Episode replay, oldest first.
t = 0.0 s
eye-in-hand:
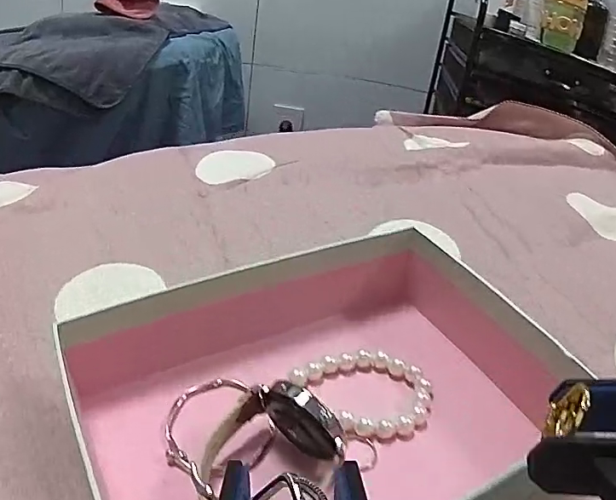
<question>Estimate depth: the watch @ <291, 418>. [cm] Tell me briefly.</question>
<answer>Close to 19.8 centimeters.</answer>
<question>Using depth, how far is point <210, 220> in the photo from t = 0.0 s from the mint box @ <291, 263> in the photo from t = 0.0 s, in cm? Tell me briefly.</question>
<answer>Roughly 13.1 centimeters in a straight line.</answer>
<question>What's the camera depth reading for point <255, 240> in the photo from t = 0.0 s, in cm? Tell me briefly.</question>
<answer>It's 35.2 centimeters away.</answer>
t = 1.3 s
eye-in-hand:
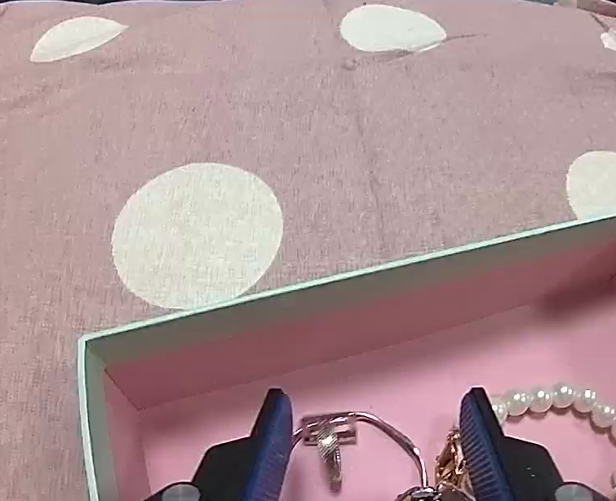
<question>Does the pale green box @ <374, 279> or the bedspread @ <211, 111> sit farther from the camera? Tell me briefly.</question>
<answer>The bedspread is the more distant one.</answer>
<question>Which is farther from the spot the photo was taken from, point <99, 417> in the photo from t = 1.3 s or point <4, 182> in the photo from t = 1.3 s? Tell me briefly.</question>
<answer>That would be point <4, 182> in the photo from t = 1.3 s.</answer>
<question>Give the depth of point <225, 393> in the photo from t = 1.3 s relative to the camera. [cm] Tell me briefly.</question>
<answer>Point <225, 393> in the photo from t = 1.3 s sits about 15.4 centimeters away.</answer>
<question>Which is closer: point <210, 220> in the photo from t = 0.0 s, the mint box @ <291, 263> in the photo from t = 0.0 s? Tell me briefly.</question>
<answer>The mint box @ <291, 263> in the photo from t = 0.0 s is nearer the lens.</answer>
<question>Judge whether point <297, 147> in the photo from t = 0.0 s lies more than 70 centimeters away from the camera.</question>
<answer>Nope</answer>
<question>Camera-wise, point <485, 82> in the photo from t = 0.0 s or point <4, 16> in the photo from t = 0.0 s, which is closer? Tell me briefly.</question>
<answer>Point <485, 82> in the photo from t = 0.0 s, by the look of it.</answer>
